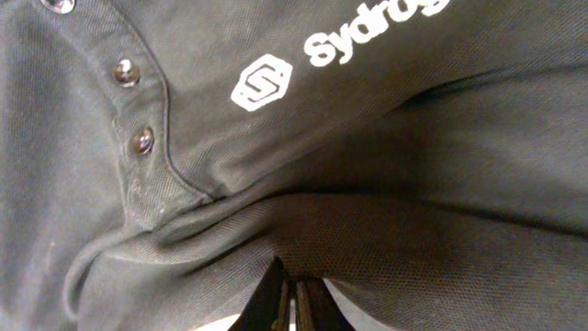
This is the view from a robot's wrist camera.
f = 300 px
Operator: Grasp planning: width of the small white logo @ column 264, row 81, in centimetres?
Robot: Approximately 1.8cm.
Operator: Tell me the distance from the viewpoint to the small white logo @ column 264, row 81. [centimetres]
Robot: Its depth is about 11.1cm.
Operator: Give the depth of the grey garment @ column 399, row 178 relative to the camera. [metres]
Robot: About 0.108m.
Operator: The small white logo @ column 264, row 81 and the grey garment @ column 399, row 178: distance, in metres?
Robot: It comes to 0.061m.
